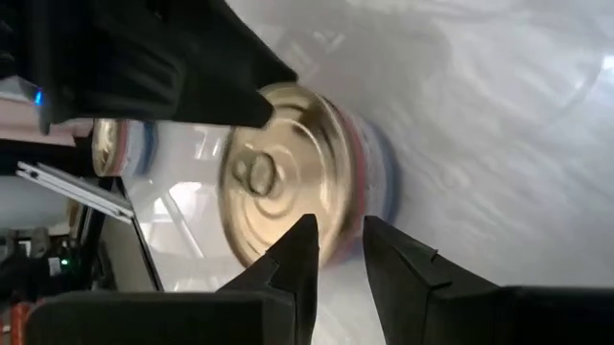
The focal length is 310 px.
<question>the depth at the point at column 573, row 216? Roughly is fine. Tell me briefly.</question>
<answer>Close to 10 cm.</answer>
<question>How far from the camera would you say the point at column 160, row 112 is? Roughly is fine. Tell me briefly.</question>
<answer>Close to 12 cm.</answer>
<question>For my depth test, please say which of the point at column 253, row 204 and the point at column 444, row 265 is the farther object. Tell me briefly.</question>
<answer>The point at column 253, row 204, it's more distant.</answer>
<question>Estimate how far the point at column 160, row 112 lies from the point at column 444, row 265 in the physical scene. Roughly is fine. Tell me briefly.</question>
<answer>Just about 11 cm.</answer>
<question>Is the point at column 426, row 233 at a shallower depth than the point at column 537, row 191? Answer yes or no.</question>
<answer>no</answer>
